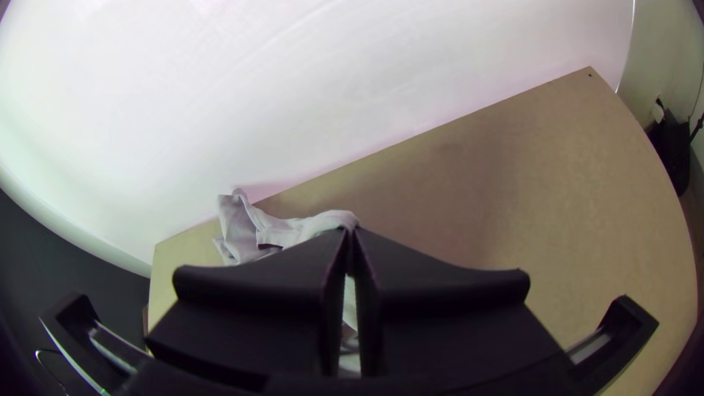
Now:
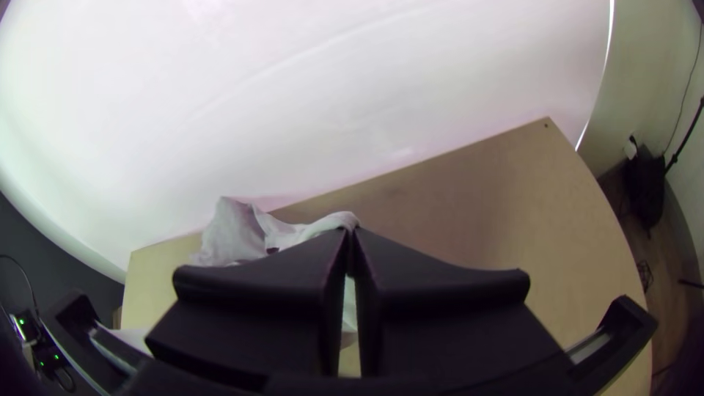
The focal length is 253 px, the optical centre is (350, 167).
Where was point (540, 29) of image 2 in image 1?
out of view
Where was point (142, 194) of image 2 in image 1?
[159, 179]
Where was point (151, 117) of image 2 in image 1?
[161, 88]
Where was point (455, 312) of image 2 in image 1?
on the gripper
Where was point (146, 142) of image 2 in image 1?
[158, 118]
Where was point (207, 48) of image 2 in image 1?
out of view
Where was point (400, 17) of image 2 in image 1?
out of view
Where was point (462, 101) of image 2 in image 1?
[507, 46]
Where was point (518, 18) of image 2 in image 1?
out of view
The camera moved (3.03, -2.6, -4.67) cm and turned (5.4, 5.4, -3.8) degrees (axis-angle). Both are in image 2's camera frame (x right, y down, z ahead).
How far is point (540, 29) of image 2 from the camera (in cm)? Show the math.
Same point in image 1: out of view, so can't triangulate
Depth by eye ≈ 26.4 cm
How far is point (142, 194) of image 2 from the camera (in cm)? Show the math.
Same point in image 1: (159, 179)
Lens distortion: too large to triangulate
Depth by eye ≈ 41.1 cm
